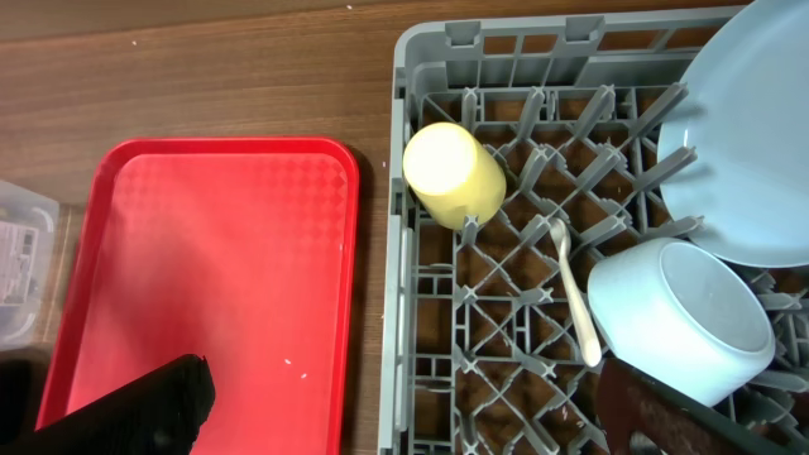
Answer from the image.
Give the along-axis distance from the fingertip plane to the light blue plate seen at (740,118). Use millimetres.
242

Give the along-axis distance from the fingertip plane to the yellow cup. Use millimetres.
219

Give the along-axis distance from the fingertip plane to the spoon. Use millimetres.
154

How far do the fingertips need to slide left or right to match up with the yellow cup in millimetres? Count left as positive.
-37

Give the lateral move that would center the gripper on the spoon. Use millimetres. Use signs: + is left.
-123

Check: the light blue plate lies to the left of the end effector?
No

